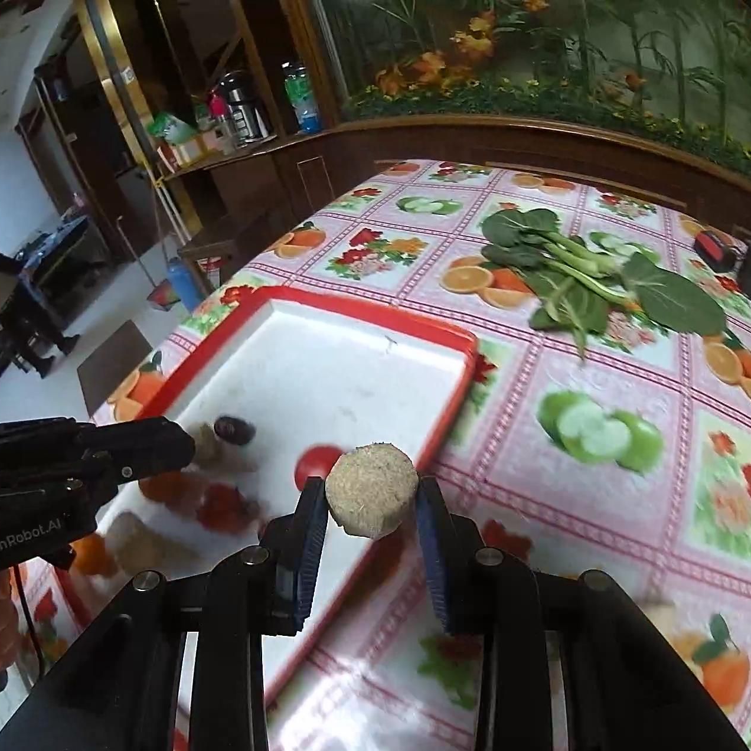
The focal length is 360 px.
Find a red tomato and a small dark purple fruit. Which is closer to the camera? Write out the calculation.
Red tomato: pixel (318, 459), depth: about 18.6 cm
Small dark purple fruit: pixel (233, 430), depth: about 22.7 cm
Depths: 18.6 < 22.7
Closer to the camera: red tomato
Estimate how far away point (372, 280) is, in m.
0.325
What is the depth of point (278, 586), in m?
0.068
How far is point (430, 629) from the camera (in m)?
0.146
